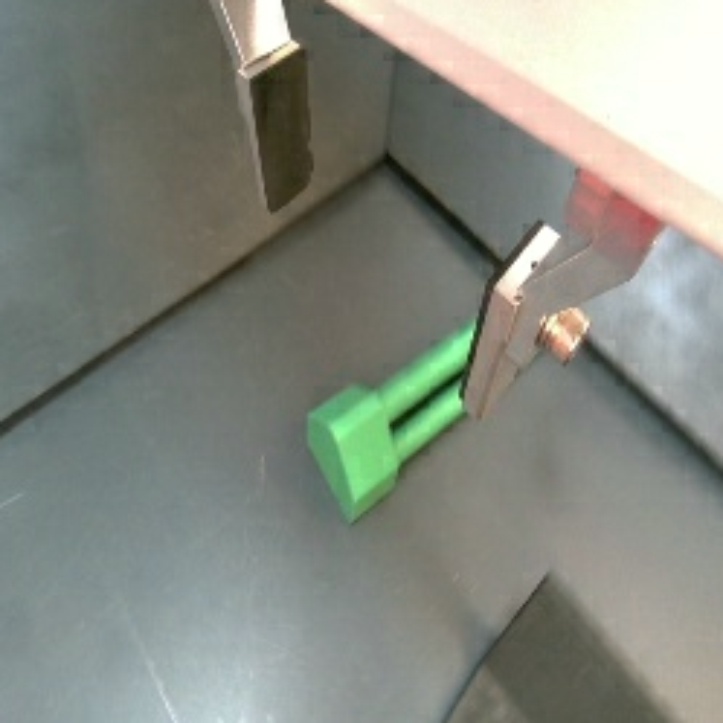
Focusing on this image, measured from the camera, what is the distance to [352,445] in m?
0.194

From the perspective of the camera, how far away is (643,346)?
252mm

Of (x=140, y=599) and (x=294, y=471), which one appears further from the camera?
(x=294, y=471)

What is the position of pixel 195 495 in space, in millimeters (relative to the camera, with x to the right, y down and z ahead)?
(-79, 48, 214)

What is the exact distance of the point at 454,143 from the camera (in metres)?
0.303

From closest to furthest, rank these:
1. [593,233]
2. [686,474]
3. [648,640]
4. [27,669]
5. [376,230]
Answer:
[593,233] → [27,669] → [648,640] → [686,474] → [376,230]

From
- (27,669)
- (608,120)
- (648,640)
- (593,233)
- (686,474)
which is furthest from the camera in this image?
(686,474)

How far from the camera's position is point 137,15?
9.07 inches

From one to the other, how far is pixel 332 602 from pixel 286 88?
0.508ft

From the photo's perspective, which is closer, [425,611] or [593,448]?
[425,611]

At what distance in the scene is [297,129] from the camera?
14.1cm

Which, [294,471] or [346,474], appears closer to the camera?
[346,474]

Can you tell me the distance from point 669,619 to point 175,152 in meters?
0.302

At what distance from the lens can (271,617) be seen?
193 mm

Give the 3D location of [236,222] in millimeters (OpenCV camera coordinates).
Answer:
(-75, -63, 269)

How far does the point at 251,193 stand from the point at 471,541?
0.633 feet

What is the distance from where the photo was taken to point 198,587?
196 mm

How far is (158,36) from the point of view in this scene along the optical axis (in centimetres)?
23.6

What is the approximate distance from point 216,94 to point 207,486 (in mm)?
165

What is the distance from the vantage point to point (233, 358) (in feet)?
0.819

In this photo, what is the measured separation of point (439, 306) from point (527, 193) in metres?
0.076

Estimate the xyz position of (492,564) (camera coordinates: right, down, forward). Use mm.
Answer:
(61, 71, 212)

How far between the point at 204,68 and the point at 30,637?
0.739ft
